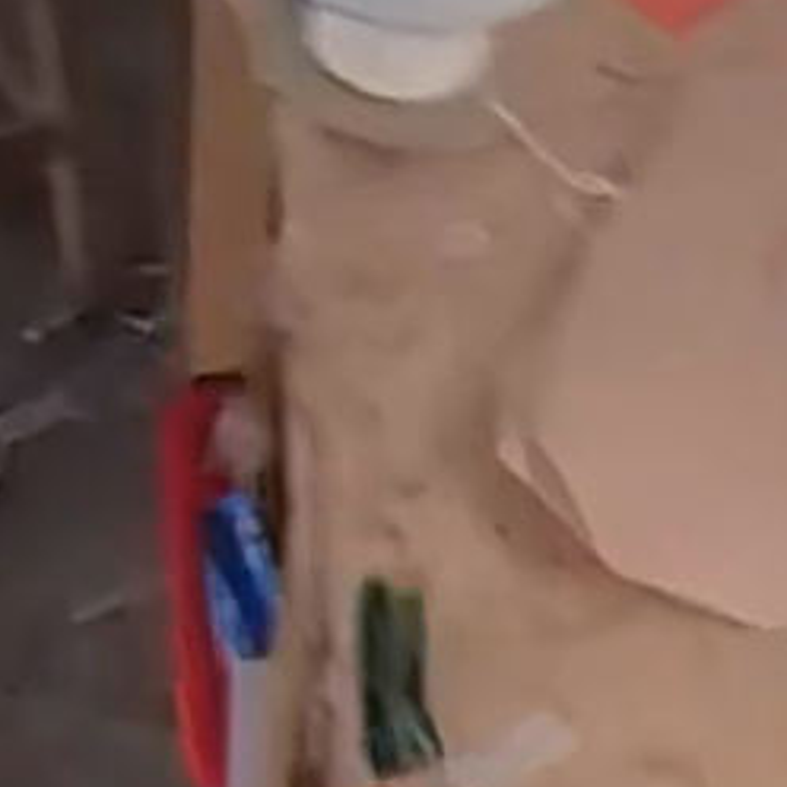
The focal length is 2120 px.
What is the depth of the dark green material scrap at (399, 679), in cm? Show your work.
Edge pixels: (381, 578), (405, 777)
Actual size ≈ 5.0 cm
Apparent size = √((405 - 381)² + (777 - 578)²) = 200 px
Distance from the camera = focal length × actual size / apparent size = 2120 × 5.0 / 200 = 53.0 cm
